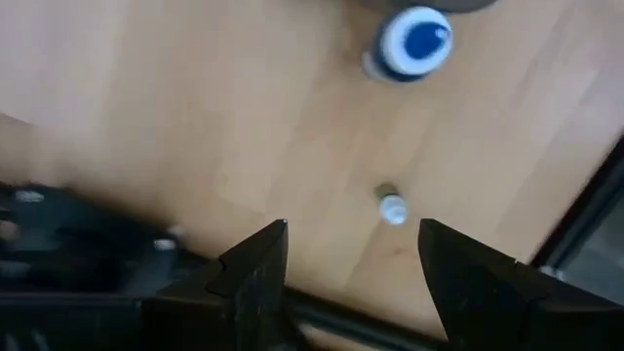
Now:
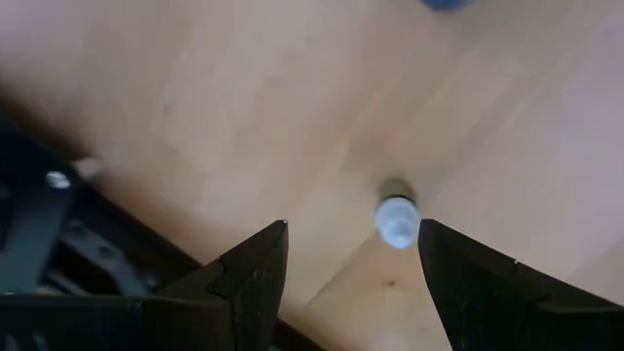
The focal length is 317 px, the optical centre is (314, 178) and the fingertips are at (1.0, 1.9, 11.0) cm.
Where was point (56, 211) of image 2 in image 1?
[164, 265]
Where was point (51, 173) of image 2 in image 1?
[157, 240]
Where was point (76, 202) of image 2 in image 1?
[177, 257]
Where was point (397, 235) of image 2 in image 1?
[395, 216]
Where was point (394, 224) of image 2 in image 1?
[392, 211]
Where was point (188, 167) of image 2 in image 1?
[246, 212]
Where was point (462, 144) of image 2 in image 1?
[420, 154]
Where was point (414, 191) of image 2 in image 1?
[399, 189]
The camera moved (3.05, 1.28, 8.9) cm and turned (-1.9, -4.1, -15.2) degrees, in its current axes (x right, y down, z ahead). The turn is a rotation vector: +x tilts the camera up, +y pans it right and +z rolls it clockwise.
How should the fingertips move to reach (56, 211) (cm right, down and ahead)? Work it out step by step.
In image 1: (164, 265)
Lens distortion: small
Corrected for the turn = (164, 265) rotated by (1.9, 4.1, 15.2) degrees = (176, 214)
Parallax in x = 176 − 56 = 120 px
Pixels from centre = 176 − 314 = -138 px
Depth = (focal length × move right − pixels from centre × move ahead) ÷ parallax = (317 × 3.05 − (-138) × 8.9) ÷ 120 = (966.85 − (-1228.2)) ÷ 120 = 2195.05 ÷ 120 = 18.3 cm
Right of the camera ≈ -15.2 cm
Down from the camera ≈ 1.9 cm
Offset = (right, down, depth) − fingertips = (-15.2, 1.9, 18.3) − (1.0, 1.9, 11.0) = (-16.2, 0.0, 7.3) cm
Between the fingers? no
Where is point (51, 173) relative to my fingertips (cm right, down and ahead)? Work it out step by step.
In image 1: (157, 240)
Lens distortion: small
Corrected for the turn = (157, 240) rotated by (1.9, 4.1, 15.2) degrees = (176, 189)
Parallax in x = 176 − 51 = 125 px
Pixels from centre = 176 − 314 = -138 px
Depth = (focal length × move right − pixels from centre × move ahead) ÷ parallax = (317 × 3.05 − (-138) × 8.9) ÷ 125 = (966.85 − (-1228.2)) ÷ 125 = 2195.05 ÷ 125 = 17.6 cm
Right of the camera ≈ -14.9 cm
Down from the camera ≈ -0.3 cm
Offset = (right, down, depth) − fingertips = (-14.9, -0.3, 17.6) − (1.0, 1.9, 11.0) = (-15.9, -2.2, 6.6) cm
Between the fingers? no
